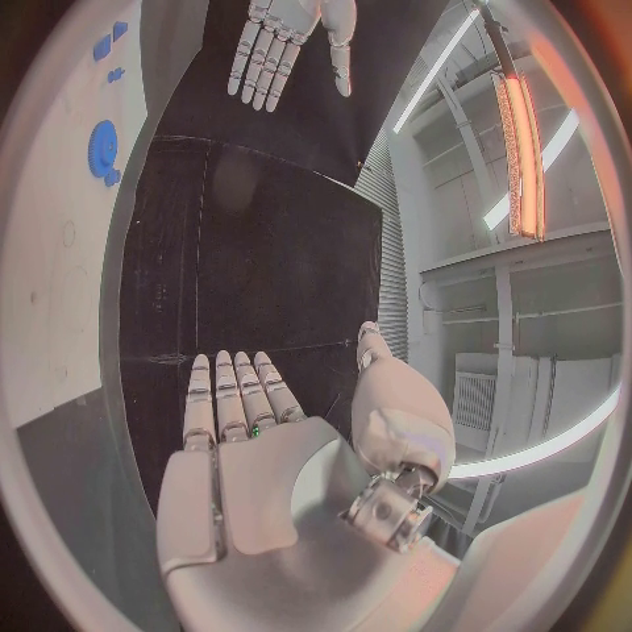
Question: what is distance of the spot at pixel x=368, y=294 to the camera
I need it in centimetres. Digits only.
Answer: 106.7

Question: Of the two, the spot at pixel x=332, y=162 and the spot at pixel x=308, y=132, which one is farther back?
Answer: spot at pixel x=332, y=162

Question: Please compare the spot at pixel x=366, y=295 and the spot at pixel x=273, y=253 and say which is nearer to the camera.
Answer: spot at pixel x=273, y=253

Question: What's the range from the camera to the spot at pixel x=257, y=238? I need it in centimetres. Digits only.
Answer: 77.4

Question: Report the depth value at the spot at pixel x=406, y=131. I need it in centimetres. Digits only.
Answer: 168.9

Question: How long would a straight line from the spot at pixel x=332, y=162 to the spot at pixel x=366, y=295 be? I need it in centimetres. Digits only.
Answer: 68.3

